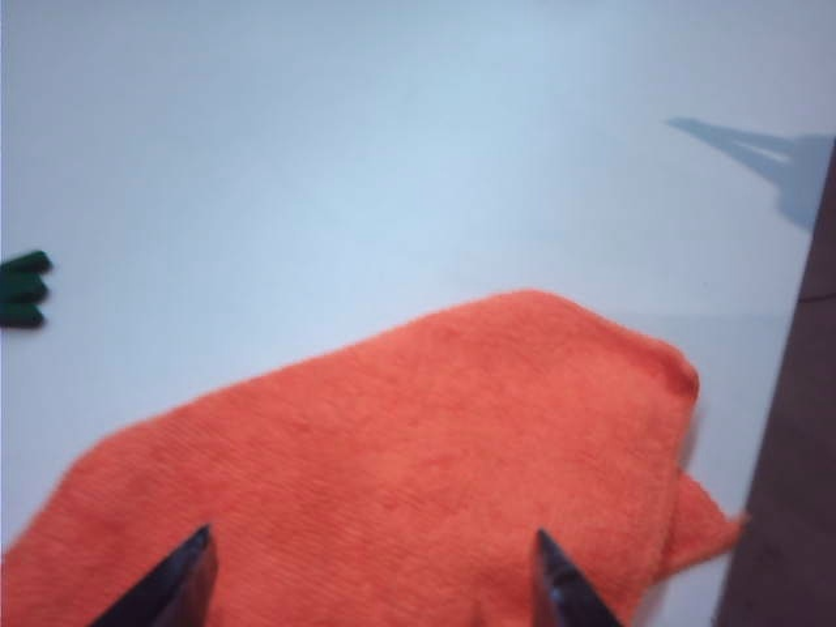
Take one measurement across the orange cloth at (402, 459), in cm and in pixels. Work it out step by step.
True size ~ 16.2 cm
Endpoints: (81, 459), (675, 459)
Size in pixels = 675 - 81 = 594 px
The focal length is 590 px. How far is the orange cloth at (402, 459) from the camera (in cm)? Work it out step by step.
Depth = focal length * true size / size in pixels = 590 * 16.2 / 594 = 16.1 cm
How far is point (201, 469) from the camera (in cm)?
15.2
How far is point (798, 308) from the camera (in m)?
0.226
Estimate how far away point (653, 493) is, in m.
0.164
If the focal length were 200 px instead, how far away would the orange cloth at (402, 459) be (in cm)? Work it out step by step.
Depth = focal length * true size / size in pixels = 200 * 16.2 / 594 = 5.5 cm
